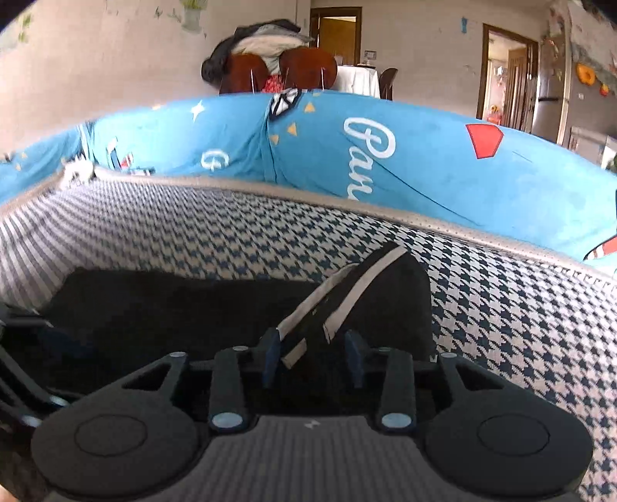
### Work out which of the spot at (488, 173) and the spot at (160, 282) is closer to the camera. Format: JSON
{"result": "spot at (160, 282)"}

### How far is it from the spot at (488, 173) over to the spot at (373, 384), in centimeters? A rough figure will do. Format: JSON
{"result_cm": 40}

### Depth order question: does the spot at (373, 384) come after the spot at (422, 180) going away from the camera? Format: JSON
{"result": false}

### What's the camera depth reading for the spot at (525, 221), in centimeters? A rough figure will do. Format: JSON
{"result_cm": 34}

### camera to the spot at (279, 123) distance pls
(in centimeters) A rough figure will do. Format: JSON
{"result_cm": 44}

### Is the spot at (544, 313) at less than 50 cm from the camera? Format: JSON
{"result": true}

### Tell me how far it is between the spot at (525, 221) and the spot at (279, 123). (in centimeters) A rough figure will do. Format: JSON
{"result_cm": 43}

